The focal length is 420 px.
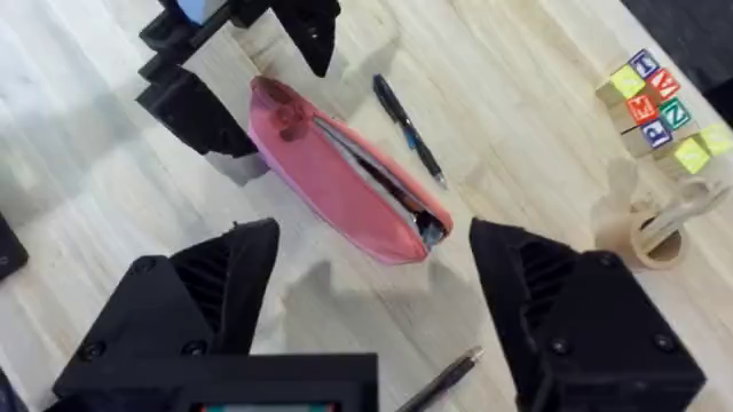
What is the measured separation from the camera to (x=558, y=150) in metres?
0.470

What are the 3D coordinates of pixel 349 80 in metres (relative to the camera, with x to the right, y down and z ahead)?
(-0.024, -0.132, 0.463)

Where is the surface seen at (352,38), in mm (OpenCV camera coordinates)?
(-22, -183, 472)

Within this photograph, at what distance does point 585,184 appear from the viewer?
0.466m

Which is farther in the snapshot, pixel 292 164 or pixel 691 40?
pixel 691 40

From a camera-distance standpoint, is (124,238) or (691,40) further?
(691,40)

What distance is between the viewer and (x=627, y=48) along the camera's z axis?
0.499 metres

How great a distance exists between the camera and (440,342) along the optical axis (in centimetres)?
42.5

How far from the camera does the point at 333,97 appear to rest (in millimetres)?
458

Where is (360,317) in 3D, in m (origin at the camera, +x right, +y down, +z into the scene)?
(-0.011, 0.119, 0.422)

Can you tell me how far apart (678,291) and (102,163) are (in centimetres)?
62.4

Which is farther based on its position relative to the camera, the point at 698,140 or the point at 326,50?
the point at 698,140

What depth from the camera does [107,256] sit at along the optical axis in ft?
1.350

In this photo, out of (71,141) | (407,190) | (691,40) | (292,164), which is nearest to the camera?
(407,190)

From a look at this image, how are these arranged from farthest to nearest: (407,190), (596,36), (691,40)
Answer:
(691,40)
(596,36)
(407,190)

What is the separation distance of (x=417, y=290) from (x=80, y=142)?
37.6 centimetres

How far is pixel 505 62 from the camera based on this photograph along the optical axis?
48.3 cm

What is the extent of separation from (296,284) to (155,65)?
0.234 meters

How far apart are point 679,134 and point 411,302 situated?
34.7 centimetres

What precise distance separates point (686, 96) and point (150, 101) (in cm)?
56.4

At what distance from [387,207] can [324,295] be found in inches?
4.86

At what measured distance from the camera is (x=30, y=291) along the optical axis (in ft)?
1.314

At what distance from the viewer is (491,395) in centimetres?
42.0
